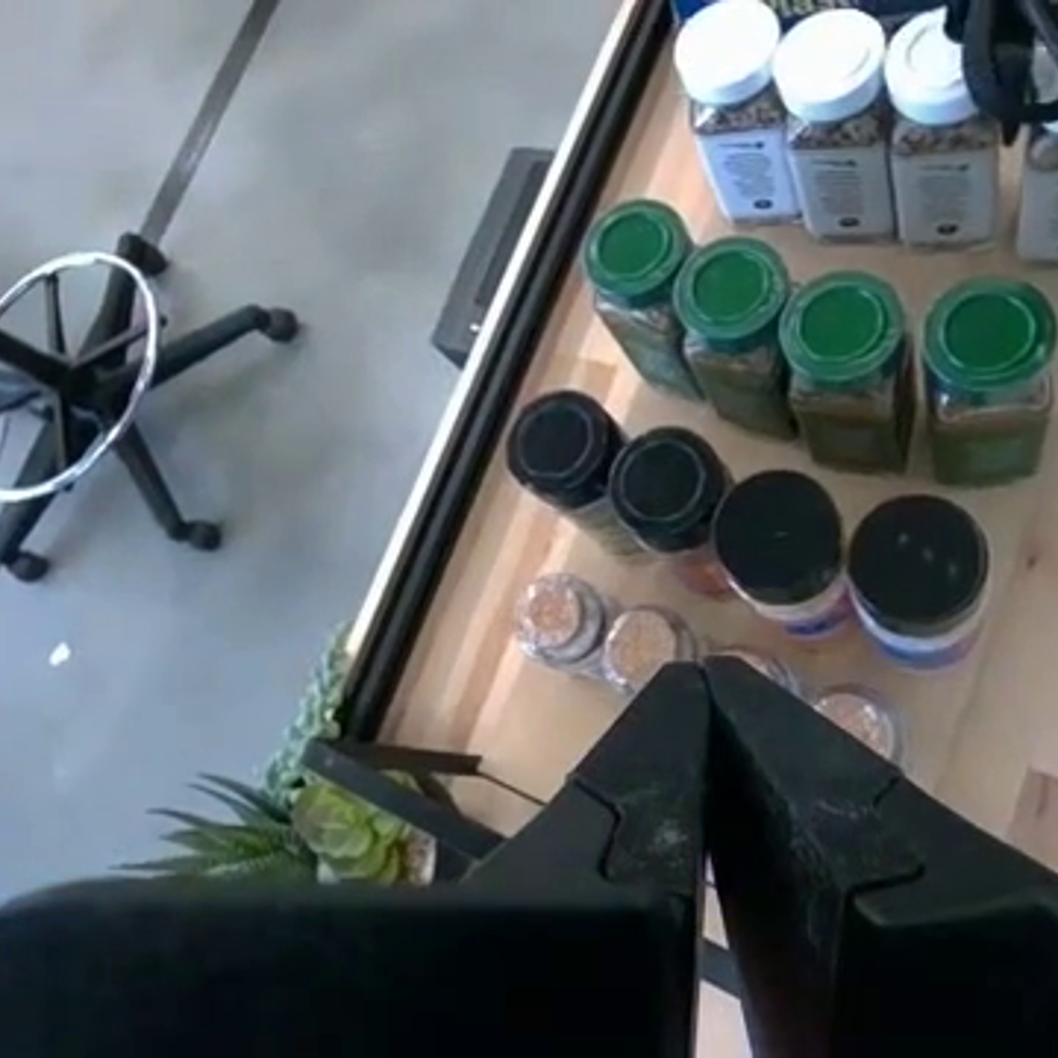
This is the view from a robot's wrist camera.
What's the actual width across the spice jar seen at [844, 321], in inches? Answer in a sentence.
The width across the spice jar seen at [844, 321] works out to 1.7 inches.
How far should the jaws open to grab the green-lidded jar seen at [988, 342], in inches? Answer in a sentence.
A grasp on the green-lidded jar seen at [988, 342] requires a jaw opening of about 1.6 inches.
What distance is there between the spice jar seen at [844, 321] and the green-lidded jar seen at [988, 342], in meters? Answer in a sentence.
The distance from the spice jar seen at [844, 321] to the green-lidded jar seen at [988, 342] is 0.050 meters.
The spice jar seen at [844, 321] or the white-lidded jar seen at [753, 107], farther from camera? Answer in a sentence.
Of the spice jar seen at [844, 321] and the white-lidded jar seen at [753, 107], the one sitting further away is the white-lidded jar.
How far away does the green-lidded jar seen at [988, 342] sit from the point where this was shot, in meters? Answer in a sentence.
The green-lidded jar seen at [988, 342] sits 0.325 meters from the camera.
